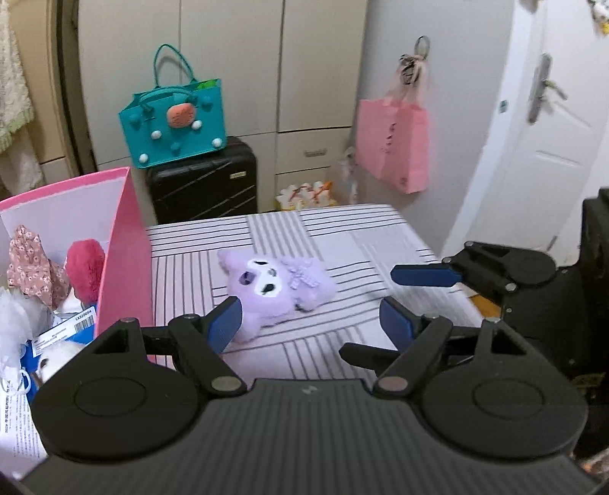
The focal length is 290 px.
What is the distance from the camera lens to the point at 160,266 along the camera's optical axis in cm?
28.2

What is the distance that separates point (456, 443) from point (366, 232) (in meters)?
0.335

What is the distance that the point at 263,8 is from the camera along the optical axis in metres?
0.701

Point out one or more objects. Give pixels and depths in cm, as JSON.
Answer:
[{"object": "purple plush toy", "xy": [276, 291], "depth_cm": 23.3}, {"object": "striped table", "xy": [341, 243], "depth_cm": 34.2}]

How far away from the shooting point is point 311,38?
32.92 inches

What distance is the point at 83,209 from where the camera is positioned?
9.13 inches

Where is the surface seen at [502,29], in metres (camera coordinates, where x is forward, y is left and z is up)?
(0.412, -0.462, 0.486)

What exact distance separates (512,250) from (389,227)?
215 mm

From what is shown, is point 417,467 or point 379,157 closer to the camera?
point 417,467

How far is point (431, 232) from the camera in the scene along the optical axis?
33.02 inches

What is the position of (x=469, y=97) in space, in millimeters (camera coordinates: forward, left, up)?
(585, -422, 357)

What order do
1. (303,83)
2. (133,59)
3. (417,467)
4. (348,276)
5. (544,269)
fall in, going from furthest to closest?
(303,83) → (133,59) → (348,276) → (544,269) → (417,467)

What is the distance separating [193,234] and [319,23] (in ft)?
2.983

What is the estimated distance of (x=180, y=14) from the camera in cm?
60.4

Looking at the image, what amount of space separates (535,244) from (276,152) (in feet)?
4.101

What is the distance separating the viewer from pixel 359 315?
26.3 centimetres

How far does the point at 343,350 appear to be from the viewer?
0.164m

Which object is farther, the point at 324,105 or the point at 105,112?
the point at 324,105
